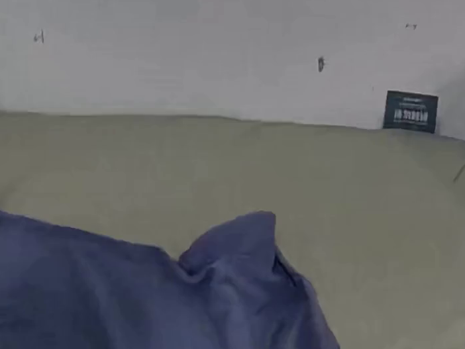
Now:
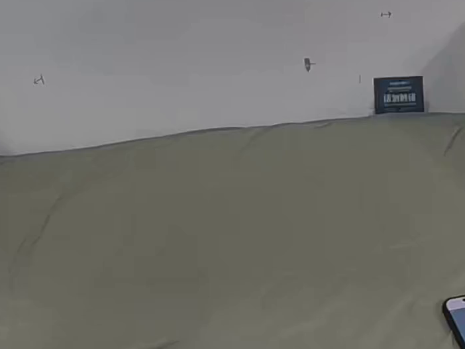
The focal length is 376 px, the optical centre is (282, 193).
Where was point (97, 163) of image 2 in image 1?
[82, 134]
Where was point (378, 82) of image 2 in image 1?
[391, 95]
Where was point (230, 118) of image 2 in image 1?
[231, 108]
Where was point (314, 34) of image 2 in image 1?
[333, 35]
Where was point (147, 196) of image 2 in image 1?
[126, 178]
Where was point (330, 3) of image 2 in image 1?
[356, 5]
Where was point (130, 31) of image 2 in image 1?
[141, 0]
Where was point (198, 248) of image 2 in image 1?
[168, 248]
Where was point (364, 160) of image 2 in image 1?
[367, 176]
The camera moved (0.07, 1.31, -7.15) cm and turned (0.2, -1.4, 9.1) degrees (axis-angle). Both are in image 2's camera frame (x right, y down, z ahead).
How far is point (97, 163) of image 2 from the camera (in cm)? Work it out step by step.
Same point in image 1: (82, 134)
Lens distortion: too large to triangulate
Depth: about 98.1 cm
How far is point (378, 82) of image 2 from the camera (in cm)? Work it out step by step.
Same point in image 1: (391, 95)
Lens distortion: too large to triangulate
Depth: about 121.3 cm
